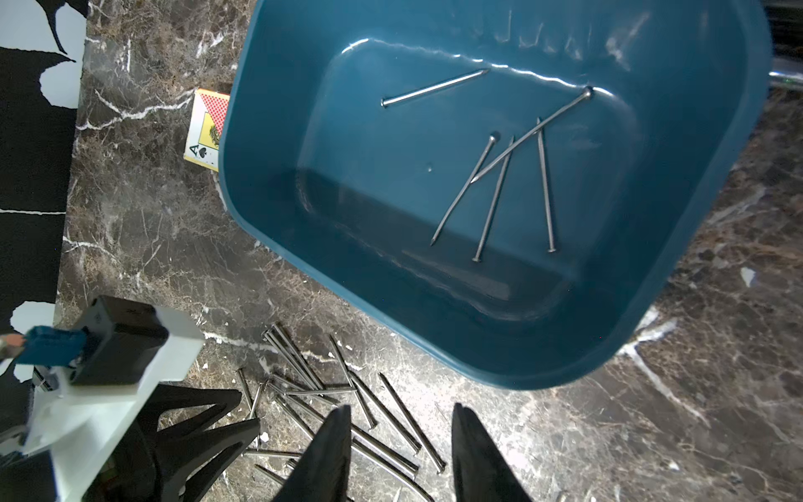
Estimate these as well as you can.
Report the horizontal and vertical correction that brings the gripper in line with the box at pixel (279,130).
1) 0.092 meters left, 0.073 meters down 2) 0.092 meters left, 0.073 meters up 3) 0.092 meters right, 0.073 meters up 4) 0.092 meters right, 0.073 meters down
2)
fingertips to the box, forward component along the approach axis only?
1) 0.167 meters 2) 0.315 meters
1)
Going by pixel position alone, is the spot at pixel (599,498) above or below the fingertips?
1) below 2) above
1)
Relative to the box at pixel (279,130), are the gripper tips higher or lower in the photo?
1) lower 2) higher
1)
